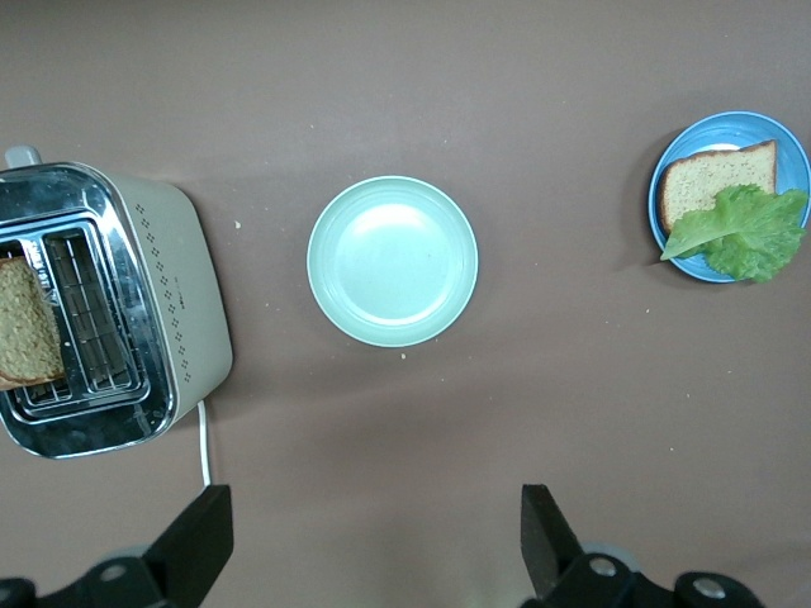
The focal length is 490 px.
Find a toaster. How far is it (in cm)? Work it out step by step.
Position in the image: (114, 243)
Endpoints: (115, 175), (115, 449)
Size in pixels = 449 − 175 = 274 px
Physical size ≈ 23.8 cm
Distance from the camera = focal length × physical size / size in pixels = 490 × 23.8 / 274 = 42.6 cm
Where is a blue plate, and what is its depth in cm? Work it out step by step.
Position in the image: (393, 256)
Endpoints: (392, 176), (392, 346)
Size in pixels = 346 − 176 = 170 px
Physical size ≈ 19.9 cm
Distance from the camera = focal length × physical size / size in pixels = 490 × 19.9 / 170 = 57.4 cm
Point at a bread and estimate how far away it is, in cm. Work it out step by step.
Position in the image: (700, 176)
Endpoints: (659, 202), (775, 156)
Size in pixels = √((775 − 659)² + (202 − 156)²) = 125 px
Physical size ≈ 14.6 cm
Distance from the camera = focal length × physical size / size in pixels = 490 × 14.6 / 125 = 57.2 cm
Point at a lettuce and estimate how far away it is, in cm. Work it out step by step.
Position in the image: (748, 237)
Endpoints: (730, 275), (739, 187)
Size in pixels = √((739 − 730)² + (275 − 187)²) = 88 px
Physical size ≈ 10.4 cm
Distance from the camera = focal length × physical size / size in pixels = 490 × 10.4 / 88 = 57.9 cm
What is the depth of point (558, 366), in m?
0.624
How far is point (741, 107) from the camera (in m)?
0.587
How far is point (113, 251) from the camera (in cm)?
40.2
